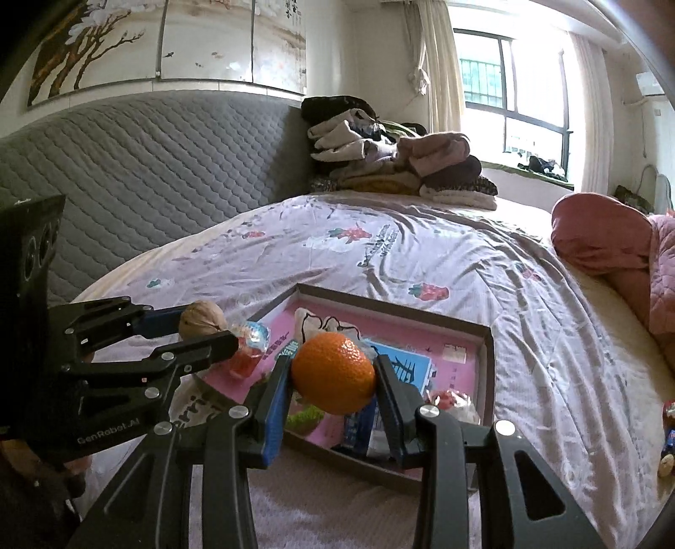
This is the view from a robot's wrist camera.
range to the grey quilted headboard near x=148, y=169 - 59.1 centimeters.
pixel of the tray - x=490, y=342
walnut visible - True.
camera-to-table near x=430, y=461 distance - Table not found.
